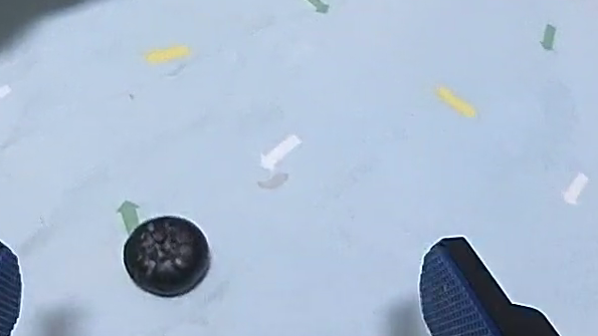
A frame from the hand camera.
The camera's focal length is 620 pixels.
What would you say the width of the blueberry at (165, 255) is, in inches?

Maybe 0.9in.

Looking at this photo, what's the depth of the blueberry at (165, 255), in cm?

About 14.9cm from the camera.

